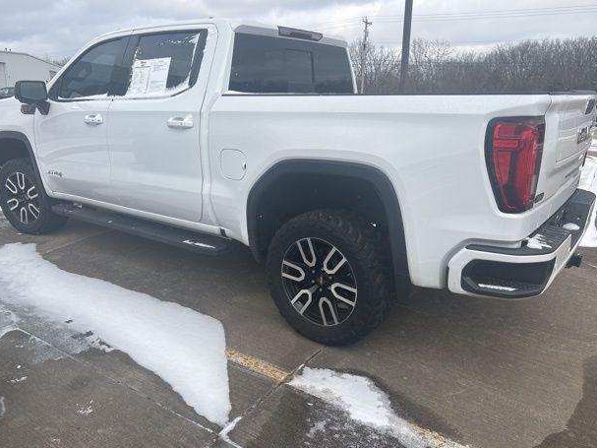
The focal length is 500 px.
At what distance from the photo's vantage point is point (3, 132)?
4.98 m

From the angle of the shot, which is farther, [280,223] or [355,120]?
[280,223]

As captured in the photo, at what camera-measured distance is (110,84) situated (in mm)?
4068

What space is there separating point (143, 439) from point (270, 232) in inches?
59.2

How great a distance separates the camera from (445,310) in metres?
3.58

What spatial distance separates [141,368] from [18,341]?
35.6 inches

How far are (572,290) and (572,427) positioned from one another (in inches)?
70.6

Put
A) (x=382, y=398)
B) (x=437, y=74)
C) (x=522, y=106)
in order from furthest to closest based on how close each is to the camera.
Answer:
1. (x=437, y=74)
2. (x=382, y=398)
3. (x=522, y=106)

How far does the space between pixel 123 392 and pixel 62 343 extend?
731 mm

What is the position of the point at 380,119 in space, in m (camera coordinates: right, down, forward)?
(0.41, -0.53, 2.52)

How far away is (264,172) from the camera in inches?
119

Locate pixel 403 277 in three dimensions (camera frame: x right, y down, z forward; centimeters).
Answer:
(57, 29, 269)

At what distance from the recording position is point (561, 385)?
272 centimetres

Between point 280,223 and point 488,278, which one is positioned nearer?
point 488,278

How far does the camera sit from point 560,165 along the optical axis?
2.67 m

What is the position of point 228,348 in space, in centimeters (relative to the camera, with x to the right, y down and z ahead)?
(-43, 76, 306)

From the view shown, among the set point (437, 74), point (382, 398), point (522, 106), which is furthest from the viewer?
point (437, 74)

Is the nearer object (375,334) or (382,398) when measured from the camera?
(382,398)

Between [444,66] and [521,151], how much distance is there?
16.8 m

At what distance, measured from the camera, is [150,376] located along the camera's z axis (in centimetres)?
276

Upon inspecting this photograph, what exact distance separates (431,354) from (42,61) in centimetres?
7231

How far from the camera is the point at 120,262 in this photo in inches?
175

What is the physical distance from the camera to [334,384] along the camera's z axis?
2707 mm
